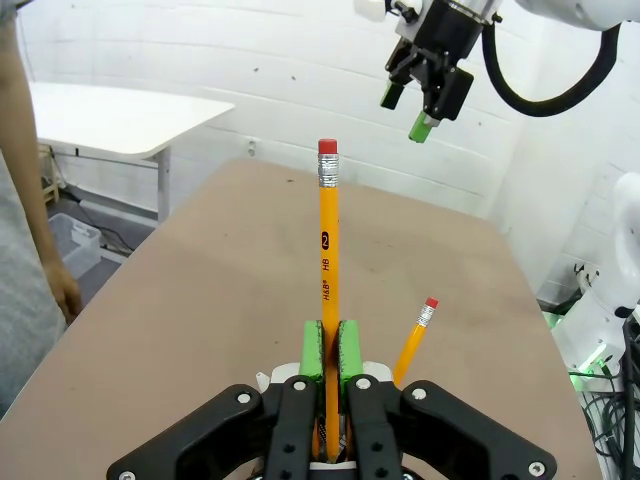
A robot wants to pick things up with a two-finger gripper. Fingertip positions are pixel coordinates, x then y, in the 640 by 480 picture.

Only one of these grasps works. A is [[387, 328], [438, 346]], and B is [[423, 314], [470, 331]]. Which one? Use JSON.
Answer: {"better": "A", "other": "finger_hits_object"}

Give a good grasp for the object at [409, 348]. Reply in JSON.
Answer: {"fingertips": [[398, 330], [429, 345]]}

